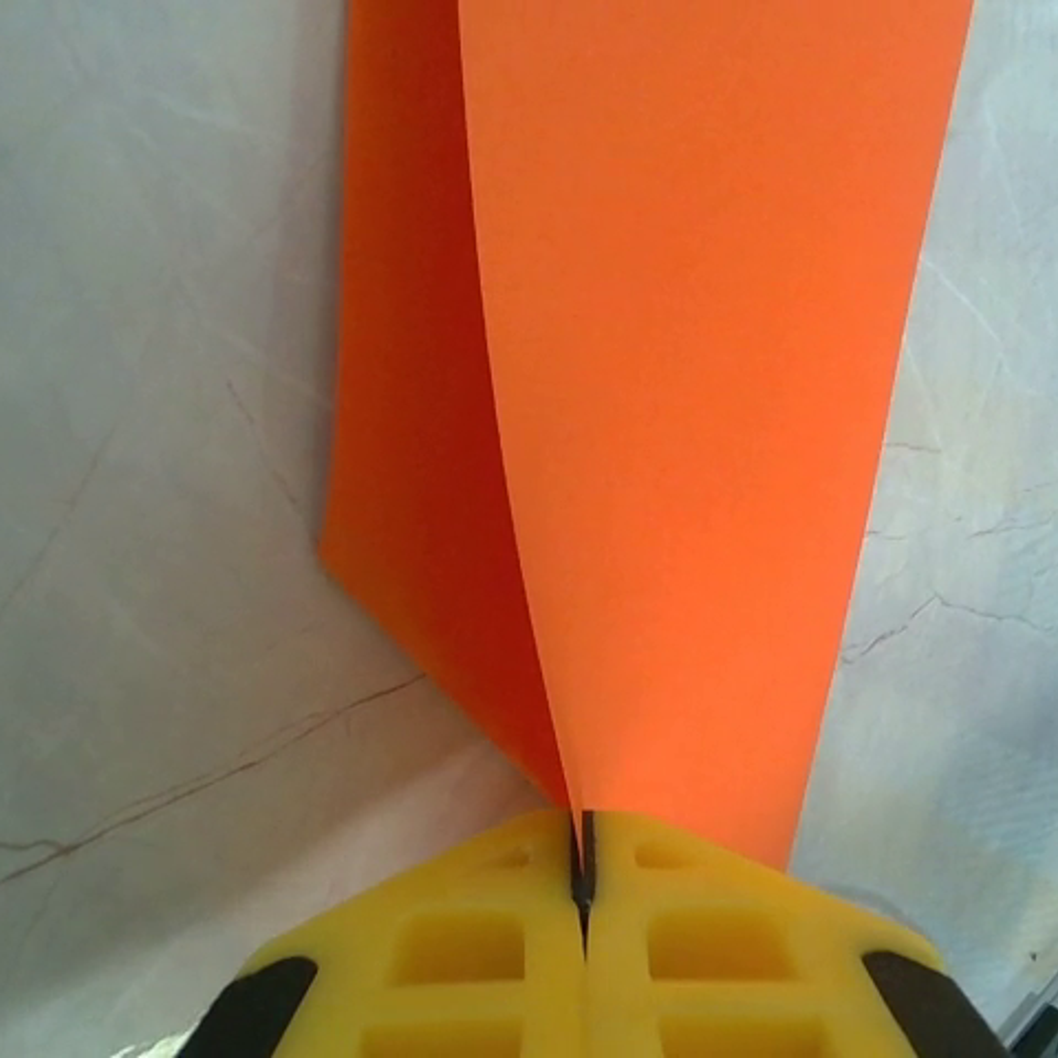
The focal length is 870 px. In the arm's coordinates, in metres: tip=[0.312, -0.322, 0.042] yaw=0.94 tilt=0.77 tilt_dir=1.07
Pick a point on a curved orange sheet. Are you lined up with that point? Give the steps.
Curved orange sheet: at (706, 170)
Spot straight below the gripper: (461, 769)
Error right in the image ≈ 0.037 m
Error up in the image ≈ 0.069 m
Image right, in the arm's axes = (cos(yaw), sin(yaw)) = (cos(0.94), sin(0.94)) = (0.590, 0.808)
Image up, in the arm's axes = (-sin(yaw), cos(yaw)) = (-0.808, 0.590)
Move = error right × image right + error up × image up = 0.037 × (0.590, 0.808) + 0.069 × (-0.808, 0.590) = (-0.034, 0.071) m
Goal = tip + move = (0.312, -0.322) + (-0.034, 0.071) = (0.278, -0.251) m
Length of the move = √((-0.034)² + 0.071²) = 0.079 m
Lined up (within 0.02 m)? 0.079 ≥ 0.02, so no
